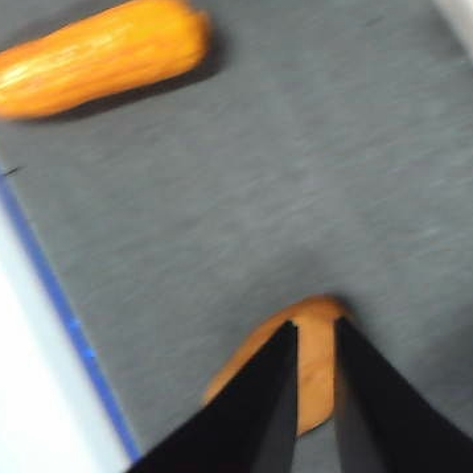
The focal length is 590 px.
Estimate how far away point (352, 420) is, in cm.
9.3
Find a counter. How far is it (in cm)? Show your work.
Pixel: (316, 173)
Edges: (101, 361), (470, 64)
Span in the image = sqrt((470 - 101)^2 + (361 - 64)^2) = 474 px
True span: about 29.4 cm
Depth = focal length * true span / span in the image = 590 * 29.4 / 474 = 36.6 cm
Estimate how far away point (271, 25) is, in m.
0.383
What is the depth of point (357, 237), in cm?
36.6
